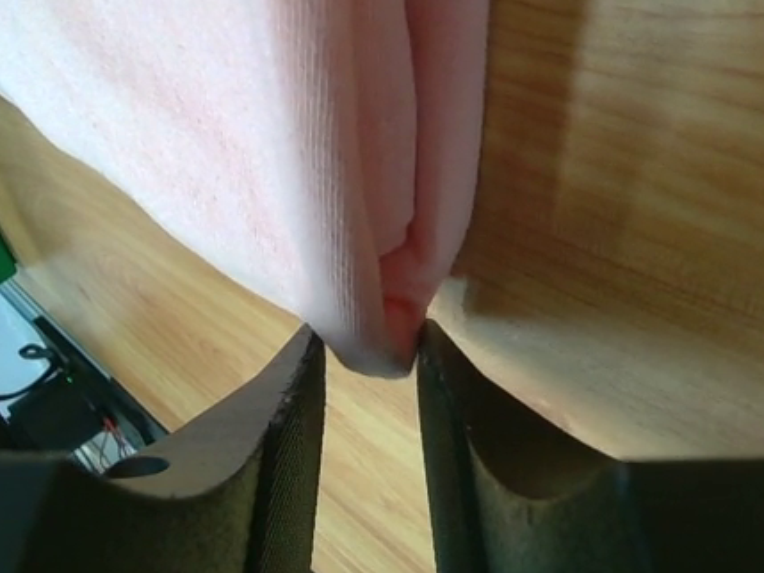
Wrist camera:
Is the target, the pink cloth at 232,13, left or right of where the fingers are?
=> Left
Teleop check — nudging the hand 0.029 metres forward, would it still be short of the pink cloth at 232,13?
=> No
